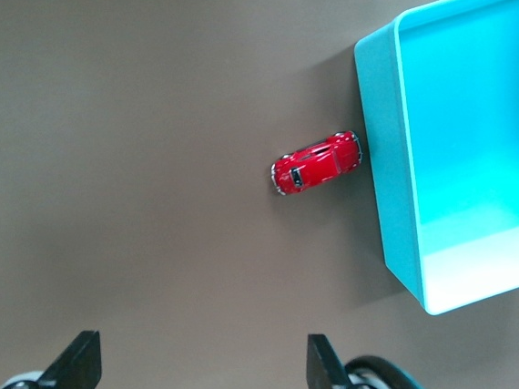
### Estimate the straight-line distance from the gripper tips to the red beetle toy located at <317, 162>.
0.284 m

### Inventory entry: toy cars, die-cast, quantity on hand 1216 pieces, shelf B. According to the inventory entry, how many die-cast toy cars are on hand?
1216 pieces

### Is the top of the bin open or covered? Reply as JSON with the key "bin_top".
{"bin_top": "open"}

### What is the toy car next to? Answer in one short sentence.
The toy car is next to a blue bin.

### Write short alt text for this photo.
Robot gripper above a red toy car and a blue bin

